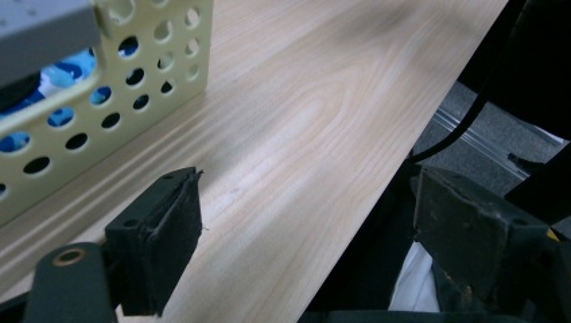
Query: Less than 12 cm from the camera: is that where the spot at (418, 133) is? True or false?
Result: False
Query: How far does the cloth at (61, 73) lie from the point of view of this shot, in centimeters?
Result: 12.6 cm
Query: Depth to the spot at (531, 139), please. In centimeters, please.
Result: 137.5 cm
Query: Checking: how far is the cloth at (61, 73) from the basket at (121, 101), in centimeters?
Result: 3.6 cm
